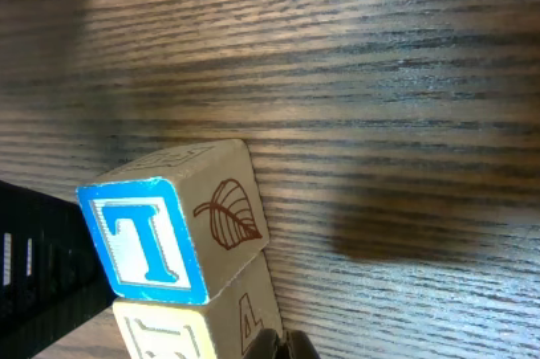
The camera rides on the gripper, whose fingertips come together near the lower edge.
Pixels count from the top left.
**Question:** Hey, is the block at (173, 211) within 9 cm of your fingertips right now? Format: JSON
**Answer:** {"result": true}

